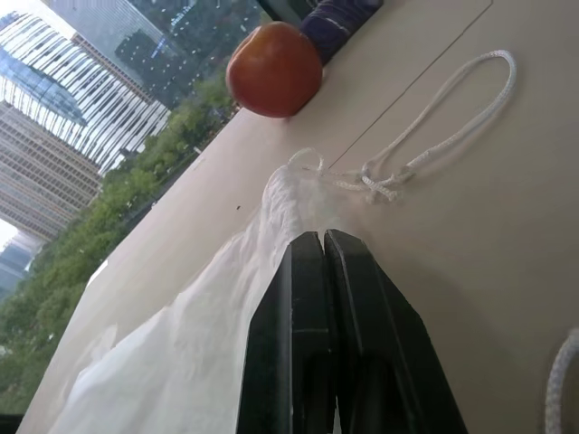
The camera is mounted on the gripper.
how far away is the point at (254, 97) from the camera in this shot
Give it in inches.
Depth: 12.8 inches.
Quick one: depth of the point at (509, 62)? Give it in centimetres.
I'd say 15.2 centimetres.
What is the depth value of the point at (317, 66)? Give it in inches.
Around 12.5 inches.
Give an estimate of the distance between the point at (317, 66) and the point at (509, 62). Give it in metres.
About 0.194 metres apart.
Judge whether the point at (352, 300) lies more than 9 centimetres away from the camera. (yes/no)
No.
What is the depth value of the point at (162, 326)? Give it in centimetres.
21.9 centimetres, roughly.
